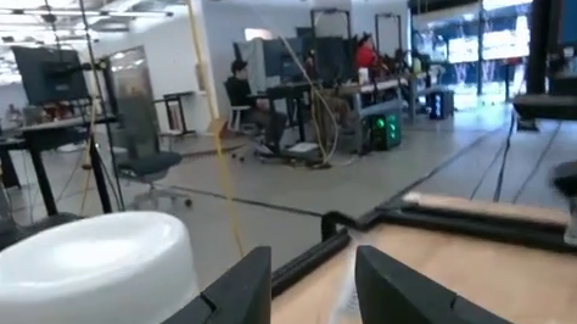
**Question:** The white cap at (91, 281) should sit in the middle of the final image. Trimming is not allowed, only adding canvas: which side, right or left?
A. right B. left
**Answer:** B

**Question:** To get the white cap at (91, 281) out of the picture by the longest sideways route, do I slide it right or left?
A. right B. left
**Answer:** A

